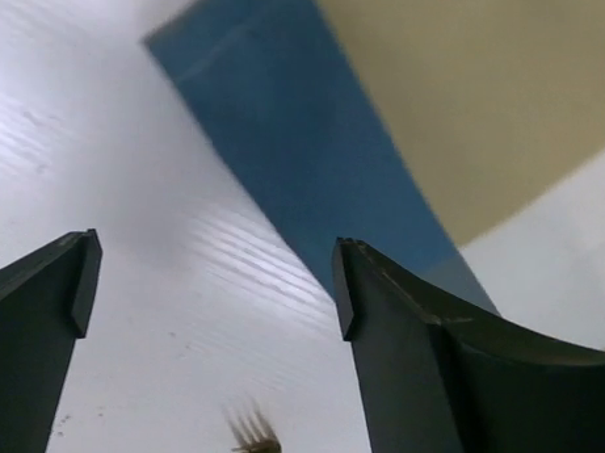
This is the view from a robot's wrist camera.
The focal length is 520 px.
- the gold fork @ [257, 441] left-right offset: 2 centimetres to the right
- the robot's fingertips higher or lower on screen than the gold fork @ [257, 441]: higher
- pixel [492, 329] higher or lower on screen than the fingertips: lower
